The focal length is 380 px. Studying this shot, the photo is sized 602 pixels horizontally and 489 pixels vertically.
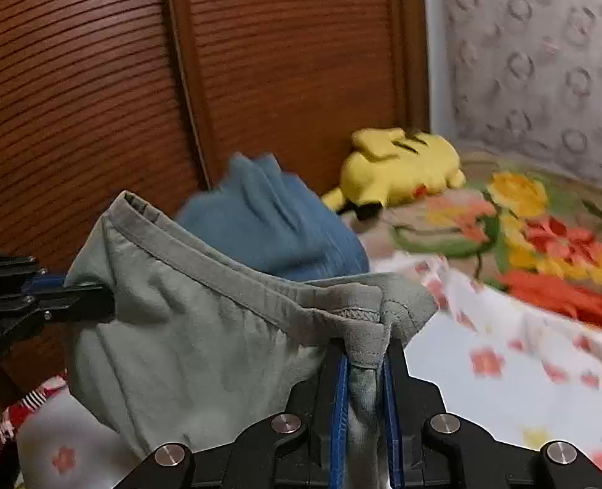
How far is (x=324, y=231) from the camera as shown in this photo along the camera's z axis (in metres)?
0.31

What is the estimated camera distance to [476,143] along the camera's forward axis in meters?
1.82

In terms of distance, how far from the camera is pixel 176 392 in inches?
7.60

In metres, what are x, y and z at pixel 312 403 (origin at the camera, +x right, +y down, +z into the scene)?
(0.002, 0.039, 0.090)

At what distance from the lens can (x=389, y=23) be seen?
1049 millimetres

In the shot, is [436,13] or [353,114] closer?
[353,114]

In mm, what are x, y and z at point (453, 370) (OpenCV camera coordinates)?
(118, 100, 279)

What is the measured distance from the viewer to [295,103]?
0.94 metres

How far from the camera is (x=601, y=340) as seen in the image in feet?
1.24

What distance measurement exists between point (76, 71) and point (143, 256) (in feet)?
2.06

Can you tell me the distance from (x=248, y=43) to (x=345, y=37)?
30.6 cm

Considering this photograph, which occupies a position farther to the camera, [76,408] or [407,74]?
[407,74]

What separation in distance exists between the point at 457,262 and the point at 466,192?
0.31 meters

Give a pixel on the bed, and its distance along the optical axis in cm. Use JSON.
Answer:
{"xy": [581, 406], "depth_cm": 21.4}

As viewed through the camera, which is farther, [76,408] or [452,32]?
[452,32]

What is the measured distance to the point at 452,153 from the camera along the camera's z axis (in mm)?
1003

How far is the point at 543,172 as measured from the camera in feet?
3.32

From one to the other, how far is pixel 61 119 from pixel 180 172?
0.959 feet
